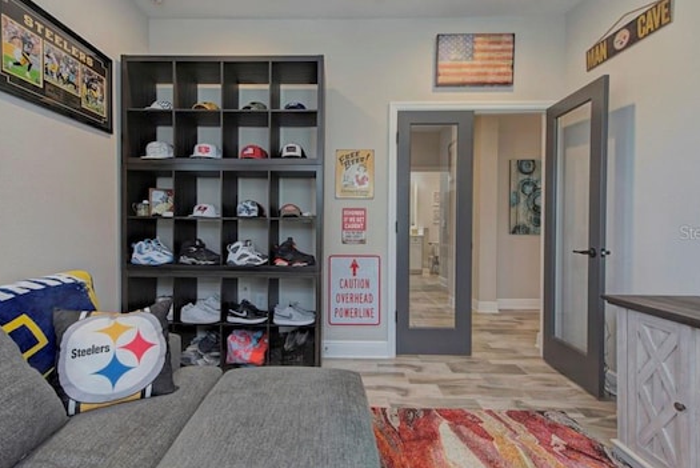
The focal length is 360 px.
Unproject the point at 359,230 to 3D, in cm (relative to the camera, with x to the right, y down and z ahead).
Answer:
(7, -3, 299)

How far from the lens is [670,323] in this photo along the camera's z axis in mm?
1525

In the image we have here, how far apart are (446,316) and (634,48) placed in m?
2.22

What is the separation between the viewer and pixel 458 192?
3015 millimetres

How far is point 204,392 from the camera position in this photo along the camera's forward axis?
4.57ft

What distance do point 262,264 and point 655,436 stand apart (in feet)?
7.40

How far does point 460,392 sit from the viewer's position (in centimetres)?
240

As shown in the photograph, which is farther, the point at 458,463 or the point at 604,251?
the point at 604,251

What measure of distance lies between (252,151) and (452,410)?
212cm

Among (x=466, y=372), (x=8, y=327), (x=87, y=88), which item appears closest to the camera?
(x=8, y=327)

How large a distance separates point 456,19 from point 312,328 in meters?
2.72

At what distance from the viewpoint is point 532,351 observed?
3221 millimetres

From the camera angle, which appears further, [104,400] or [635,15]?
[635,15]

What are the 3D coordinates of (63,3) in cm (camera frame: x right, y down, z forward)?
(-161, -129, 193)

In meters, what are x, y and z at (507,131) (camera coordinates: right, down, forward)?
(2.01, -1.33, 4.75)

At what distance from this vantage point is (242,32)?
2.89 metres

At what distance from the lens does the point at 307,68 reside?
2645mm

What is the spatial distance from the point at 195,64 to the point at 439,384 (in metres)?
2.83

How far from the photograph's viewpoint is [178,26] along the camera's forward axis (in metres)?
2.88

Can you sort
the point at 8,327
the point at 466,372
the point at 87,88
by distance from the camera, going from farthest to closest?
the point at 466,372 → the point at 87,88 → the point at 8,327

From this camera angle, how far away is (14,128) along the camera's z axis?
1.62 m

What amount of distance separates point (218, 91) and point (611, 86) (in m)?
2.86

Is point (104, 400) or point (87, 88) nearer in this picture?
point (104, 400)
